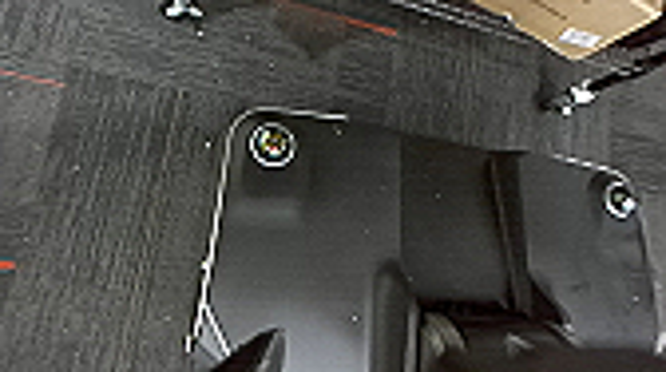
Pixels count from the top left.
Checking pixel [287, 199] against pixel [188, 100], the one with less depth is pixel [287, 199].
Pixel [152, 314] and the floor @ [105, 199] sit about 22.3 cm from each other.
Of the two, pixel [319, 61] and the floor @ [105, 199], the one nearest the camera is the floor @ [105, 199].
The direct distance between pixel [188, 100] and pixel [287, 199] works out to 38.9 cm.
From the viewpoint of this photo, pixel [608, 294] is 51.1 cm away.
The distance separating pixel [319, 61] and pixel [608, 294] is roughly 65.7 cm.
